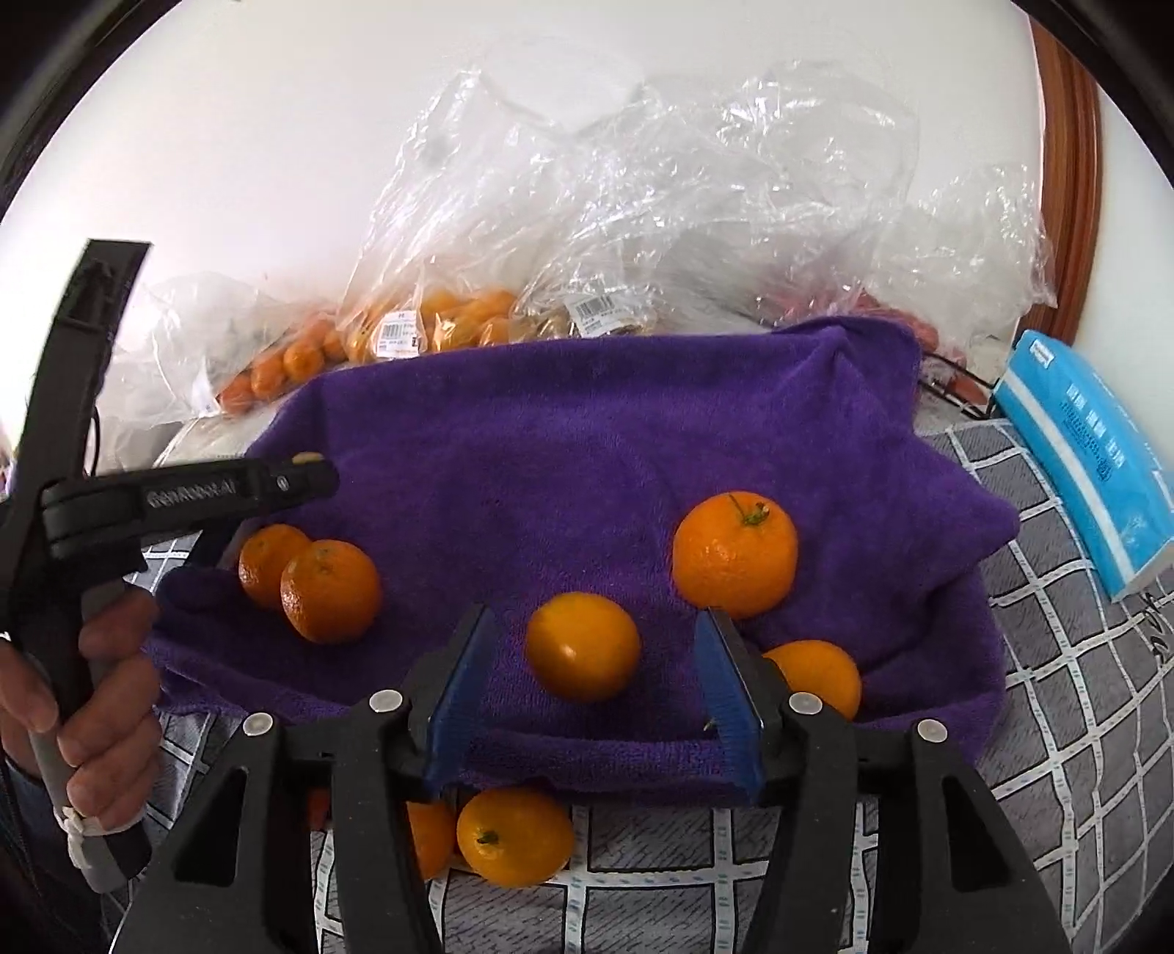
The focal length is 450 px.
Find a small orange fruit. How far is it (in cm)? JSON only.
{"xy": [583, 646], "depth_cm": 12.0}
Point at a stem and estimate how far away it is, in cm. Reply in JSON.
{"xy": [755, 516], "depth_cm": 13.4}
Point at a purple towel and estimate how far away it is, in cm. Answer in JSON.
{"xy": [587, 441], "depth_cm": 22.0}
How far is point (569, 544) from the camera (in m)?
0.177
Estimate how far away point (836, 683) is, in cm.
10.0
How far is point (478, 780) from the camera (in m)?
0.099
